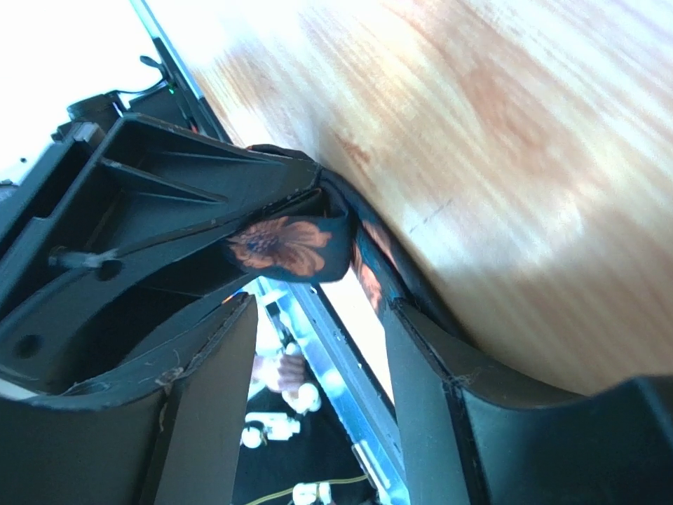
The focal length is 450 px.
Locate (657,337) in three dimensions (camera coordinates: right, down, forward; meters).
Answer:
(0.048, 0.013, 0.069)

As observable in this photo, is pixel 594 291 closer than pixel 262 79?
Yes

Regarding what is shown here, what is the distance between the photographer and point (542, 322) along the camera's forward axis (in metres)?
0.094

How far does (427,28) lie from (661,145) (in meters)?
0.046

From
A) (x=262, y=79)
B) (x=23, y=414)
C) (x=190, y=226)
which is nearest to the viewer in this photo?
(x=23, y=414)

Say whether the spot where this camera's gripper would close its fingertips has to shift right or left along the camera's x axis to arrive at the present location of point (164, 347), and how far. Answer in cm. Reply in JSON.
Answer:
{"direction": "left", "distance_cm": 3.1}

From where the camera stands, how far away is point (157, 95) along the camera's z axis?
19.84 inches

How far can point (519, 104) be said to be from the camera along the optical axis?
0.071 meters

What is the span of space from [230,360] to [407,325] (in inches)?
1.75

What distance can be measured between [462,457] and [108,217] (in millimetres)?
150

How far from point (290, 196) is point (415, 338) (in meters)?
0.081

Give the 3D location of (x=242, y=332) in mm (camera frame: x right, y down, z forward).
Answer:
(-26, 22, 126)

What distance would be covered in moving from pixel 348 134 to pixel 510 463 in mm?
107

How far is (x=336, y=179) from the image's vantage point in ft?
0.552

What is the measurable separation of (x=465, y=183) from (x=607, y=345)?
0.040 m

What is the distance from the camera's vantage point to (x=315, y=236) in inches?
6.39

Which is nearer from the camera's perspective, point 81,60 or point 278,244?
point 278,244

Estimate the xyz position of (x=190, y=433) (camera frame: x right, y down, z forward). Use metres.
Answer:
(-0.026, 0.032, 0.079)

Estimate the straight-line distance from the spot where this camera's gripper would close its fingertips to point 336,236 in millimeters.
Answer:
28

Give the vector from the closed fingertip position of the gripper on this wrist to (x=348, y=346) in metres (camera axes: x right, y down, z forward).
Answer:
(0.015, 0.055, 0.201)

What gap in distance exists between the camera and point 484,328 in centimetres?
12.1

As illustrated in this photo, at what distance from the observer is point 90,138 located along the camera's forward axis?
0.172 metres

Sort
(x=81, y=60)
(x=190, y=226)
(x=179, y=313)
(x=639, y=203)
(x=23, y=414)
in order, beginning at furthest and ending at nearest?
(x=81, y=60)
(x=179, y=313)
(x=190, y=226)
(x=639, y=203)
(x=23, y=414)

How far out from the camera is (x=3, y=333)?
0.127 metres

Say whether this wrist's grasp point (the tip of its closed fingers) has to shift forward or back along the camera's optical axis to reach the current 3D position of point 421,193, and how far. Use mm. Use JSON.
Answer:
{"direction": "back", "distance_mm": 33}

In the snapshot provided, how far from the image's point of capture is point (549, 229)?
0.079 meters

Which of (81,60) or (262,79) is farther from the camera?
(81,60)
